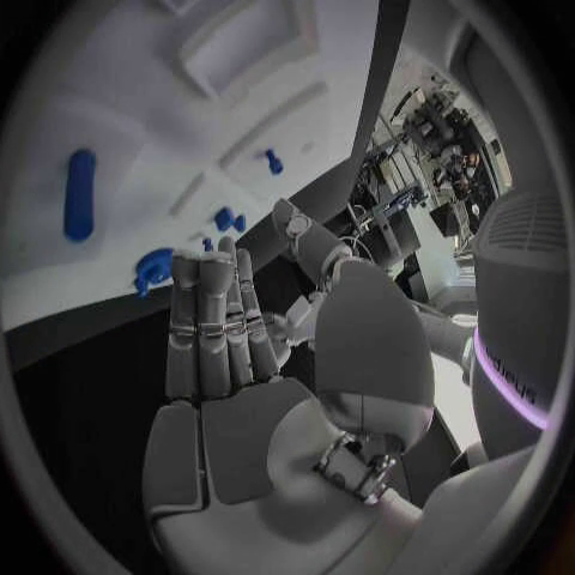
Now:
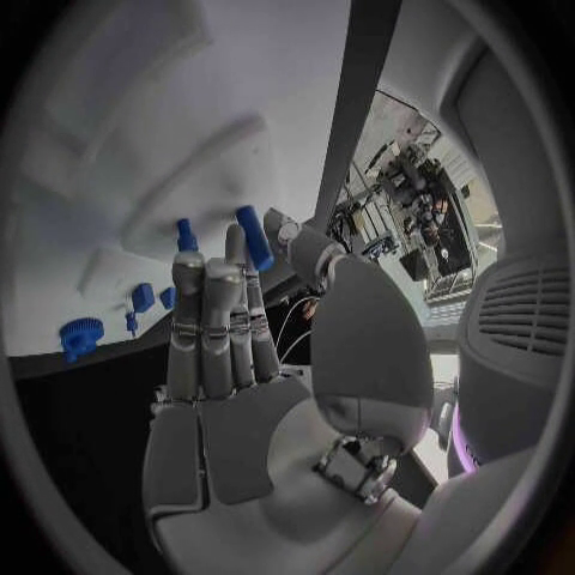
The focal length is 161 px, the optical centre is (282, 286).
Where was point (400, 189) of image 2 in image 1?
[428, 139]
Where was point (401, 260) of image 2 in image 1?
[431, 213]
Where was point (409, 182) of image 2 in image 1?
[436, 132]
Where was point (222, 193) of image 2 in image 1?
[296, 133]
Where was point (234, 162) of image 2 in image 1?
[307, 113]
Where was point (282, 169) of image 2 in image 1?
[332, 118]
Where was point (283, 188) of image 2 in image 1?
[331, 132]
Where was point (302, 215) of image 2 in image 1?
[341, 155]
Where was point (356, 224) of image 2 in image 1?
[383, 174]
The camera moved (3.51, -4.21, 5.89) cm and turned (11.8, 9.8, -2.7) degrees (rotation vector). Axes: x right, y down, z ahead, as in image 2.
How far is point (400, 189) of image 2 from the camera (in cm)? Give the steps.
In image 1: (428, 139)
Lens distortion: too large to triangulate
Depth ~ 165.9 cm
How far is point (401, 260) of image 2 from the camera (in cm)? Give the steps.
In image 1: (431, 213)
Lens distortion: too large to triangulate
Depth ~ 268.0 cm
